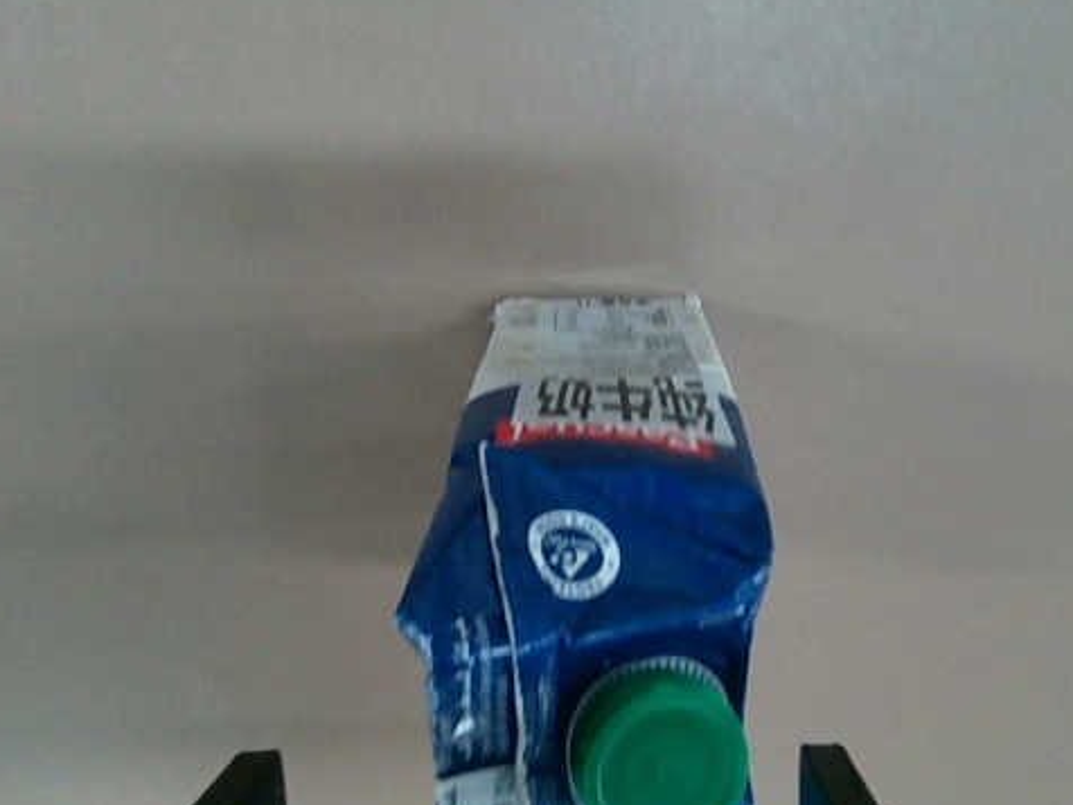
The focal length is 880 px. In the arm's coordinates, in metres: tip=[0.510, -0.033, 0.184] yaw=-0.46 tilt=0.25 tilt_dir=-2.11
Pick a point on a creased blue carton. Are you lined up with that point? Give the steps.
Creased blue carton: pixel (598, 646)
Spot straight below the gripper: (542, 760)
Error right in the picture: about 0.011 m
Error up in the picture: about 0.032 m
Picture right, in the arm's axes = (cos(yaw), sin(yaw)) = (cos(-0.46), sin(-0.46)) = (0.896, -0.444)
Picture up, in the arm's axes = (-sin(yaw), cos(yaw)) = (0.444, 0.896)
Move = error right * picture right + error up * picture up = 0.011 * (0.896, -0.444) + 0.032 * (0.444, 0.896) = (0.024, 0.024) m
New position = tip + move = (0.510, -0.033) + (0.024, 0.024) = (0.534, -0.009) m
Distance to move = sqrt(0.024^2 + 0.024^2) = 0.034 m
Lined up (within 0.02 m)? 0.034 >= 0.02, so no
